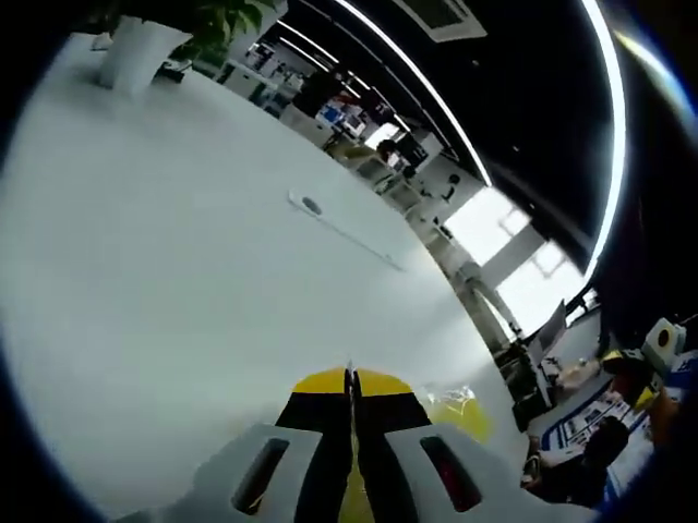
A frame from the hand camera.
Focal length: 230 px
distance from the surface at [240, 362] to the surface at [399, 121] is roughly 7.26 m
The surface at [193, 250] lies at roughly 0.15 m from the camera.
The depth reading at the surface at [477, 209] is 4.93 m.
